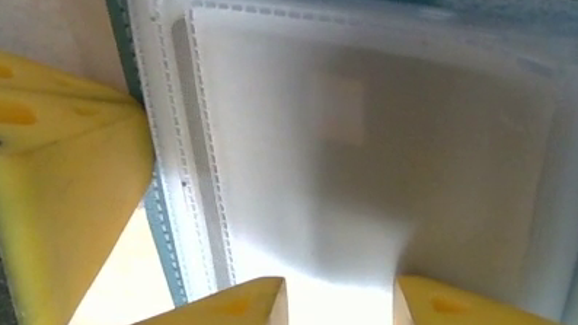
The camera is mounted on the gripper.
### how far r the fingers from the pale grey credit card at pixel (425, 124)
0.034 metres.

